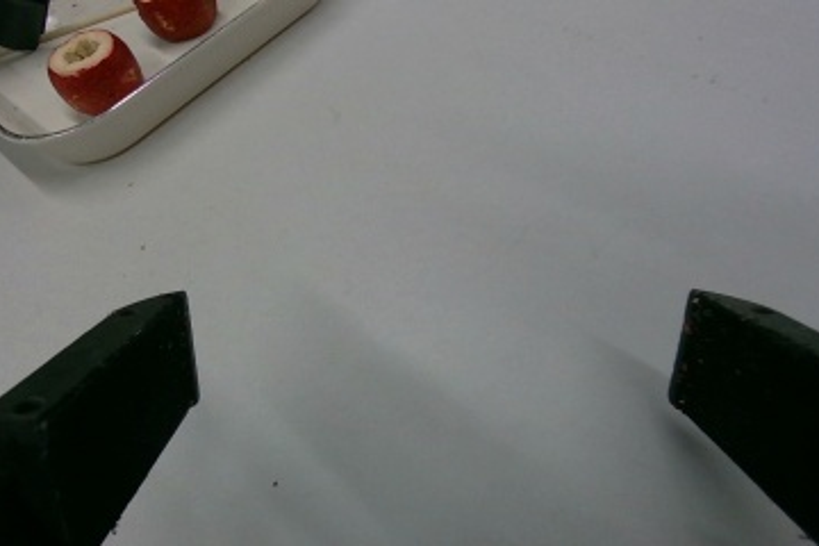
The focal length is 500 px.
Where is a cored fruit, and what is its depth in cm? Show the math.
Pixel: (94, 64)
Endpoints: (62, 94), (126, 46)
Apparent size = sqrt((126 - 62)^2 + (94 - 46)^2) = 80 px
True size ≈ 2.8 cm
Depth = focal length * true size / apparent size = 500 * 2.8 / 80 = 17.5 cm
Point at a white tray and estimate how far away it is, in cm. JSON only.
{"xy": [3, 89], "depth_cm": 21.1}
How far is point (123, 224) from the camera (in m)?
0.157
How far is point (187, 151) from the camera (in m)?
0.172
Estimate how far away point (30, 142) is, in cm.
15.9
